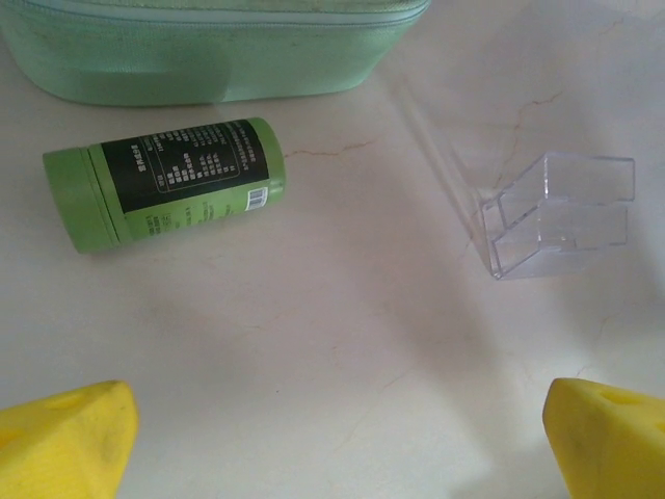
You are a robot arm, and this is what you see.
range to the spot at pixel (389, 431) ... 267 millimetres
depth at the spot at pixel (397, 272) ... 288 millimetres
closest between the spot at pixel (379, 482) and the spot at pixel (23, 111) ... the spot at pixel (23, 111)
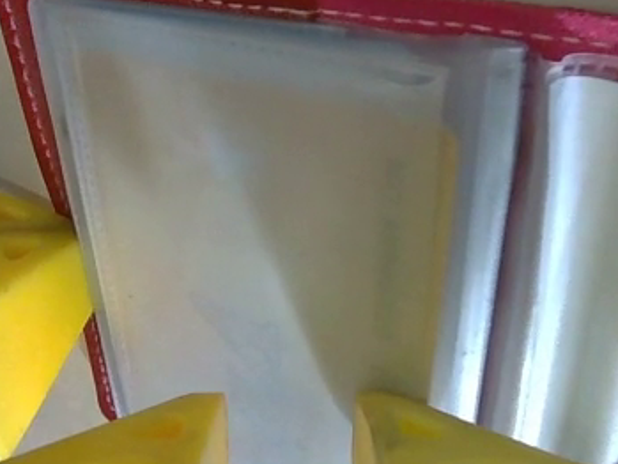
range to the spot at pixel (471, 374) ... 88 millimetres
depth at the spot at pixel (466, 371) ... 88 millimetres
closest between the spot at pixel (190, 420) and the spot at pixel (275, 457) ... the spot at pixel (190, 420)
